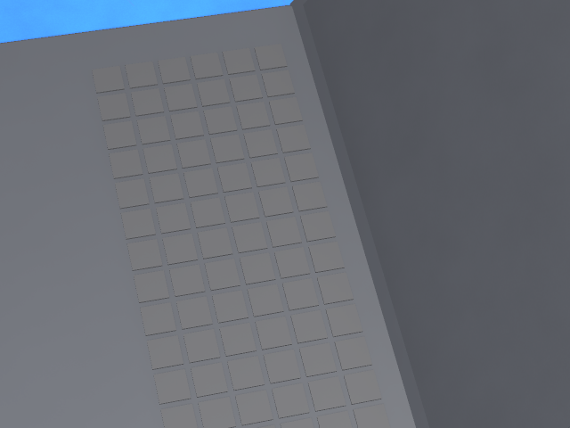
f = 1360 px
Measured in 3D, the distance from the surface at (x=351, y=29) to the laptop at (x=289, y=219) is 11.4 centimetres.
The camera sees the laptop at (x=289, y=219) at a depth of 73.7 centimetres.
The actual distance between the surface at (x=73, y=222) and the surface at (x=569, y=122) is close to 26.8 centimetres.
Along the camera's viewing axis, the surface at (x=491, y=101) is 66.6 centimetres out.
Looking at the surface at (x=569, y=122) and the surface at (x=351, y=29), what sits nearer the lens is the surface at (x=569, y=122).
